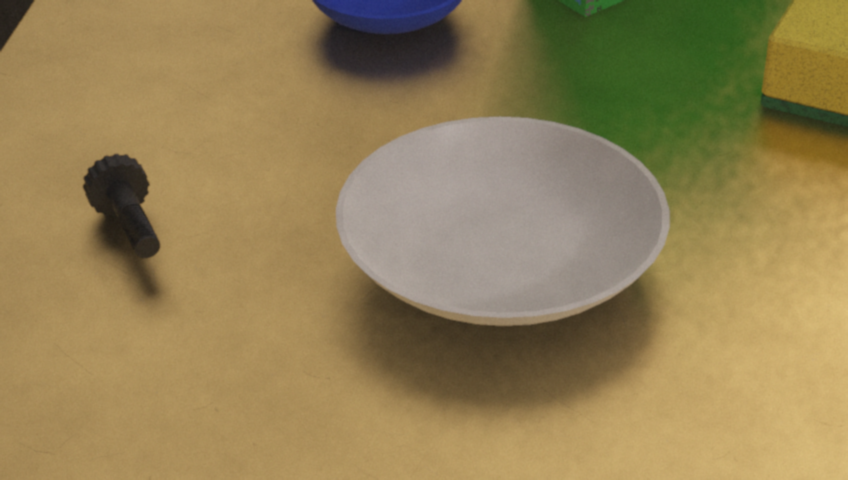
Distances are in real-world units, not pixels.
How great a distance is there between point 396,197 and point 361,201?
22 millimetres

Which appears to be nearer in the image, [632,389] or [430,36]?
[632,389]

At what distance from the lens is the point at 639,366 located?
679mm

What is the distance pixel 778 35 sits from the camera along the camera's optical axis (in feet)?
2.639

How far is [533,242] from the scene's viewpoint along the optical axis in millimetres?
738

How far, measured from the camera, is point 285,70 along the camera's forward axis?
86.1 cm

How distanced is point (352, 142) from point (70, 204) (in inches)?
5.42

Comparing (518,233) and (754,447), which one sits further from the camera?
(518,233)

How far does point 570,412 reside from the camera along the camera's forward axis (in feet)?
2.160

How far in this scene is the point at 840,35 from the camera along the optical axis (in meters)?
0.804

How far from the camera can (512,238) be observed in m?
0.741

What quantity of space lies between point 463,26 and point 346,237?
0.753ft

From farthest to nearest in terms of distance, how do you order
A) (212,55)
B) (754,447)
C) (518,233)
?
(212,55), (518,233), (754,447)

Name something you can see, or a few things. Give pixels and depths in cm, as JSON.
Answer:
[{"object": "bolt", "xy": [123, 199], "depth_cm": 74.1}]

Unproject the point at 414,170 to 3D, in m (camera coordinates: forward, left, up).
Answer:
(0.760, 0.004, 0.032)

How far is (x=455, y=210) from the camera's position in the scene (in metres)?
0.758

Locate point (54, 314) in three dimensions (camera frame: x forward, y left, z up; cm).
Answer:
(71.0, 15.7, -3.2)

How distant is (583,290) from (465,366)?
6.5 centimetres
